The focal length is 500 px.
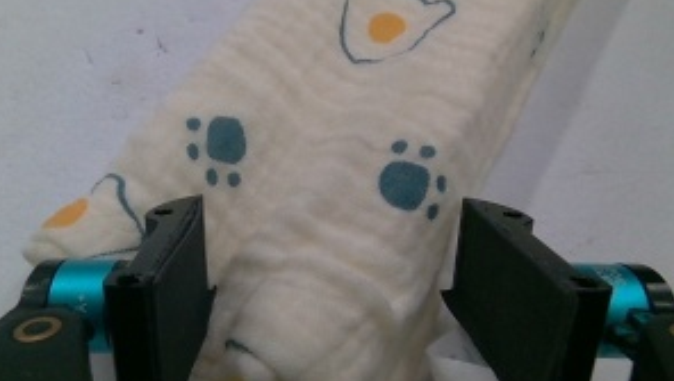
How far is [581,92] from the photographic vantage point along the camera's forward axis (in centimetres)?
15.1

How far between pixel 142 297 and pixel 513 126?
112mm

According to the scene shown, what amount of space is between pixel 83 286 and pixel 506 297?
65 millimetres

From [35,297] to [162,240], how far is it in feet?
0.067

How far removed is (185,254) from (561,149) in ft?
0.354

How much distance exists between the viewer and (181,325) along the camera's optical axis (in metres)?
0.073

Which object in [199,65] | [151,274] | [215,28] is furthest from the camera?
[215,28]

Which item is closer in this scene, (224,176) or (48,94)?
(224,176)

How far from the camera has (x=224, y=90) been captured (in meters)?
0.112

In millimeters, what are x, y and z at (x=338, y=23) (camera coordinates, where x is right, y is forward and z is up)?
(0, 134, 44)

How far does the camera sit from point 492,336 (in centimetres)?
8.2

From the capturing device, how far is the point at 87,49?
0.140m

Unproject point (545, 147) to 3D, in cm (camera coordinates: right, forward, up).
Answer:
(5.6, 14.0, 1.1)

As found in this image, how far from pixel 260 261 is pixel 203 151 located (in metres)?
0.027

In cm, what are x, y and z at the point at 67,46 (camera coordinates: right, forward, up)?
(-8.0, 14.0, 4.2)

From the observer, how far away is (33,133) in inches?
4.93

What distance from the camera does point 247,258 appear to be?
0.304 ft

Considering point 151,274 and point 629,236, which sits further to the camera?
point 629,236

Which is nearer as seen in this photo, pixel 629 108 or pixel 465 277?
pixel 465 277

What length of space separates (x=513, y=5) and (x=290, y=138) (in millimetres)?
74

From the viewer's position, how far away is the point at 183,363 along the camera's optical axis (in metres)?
0.073

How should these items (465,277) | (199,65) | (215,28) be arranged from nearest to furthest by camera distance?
(465,277) → (199,65) → (215,28)

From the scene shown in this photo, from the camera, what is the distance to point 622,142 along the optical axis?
144 millimetres
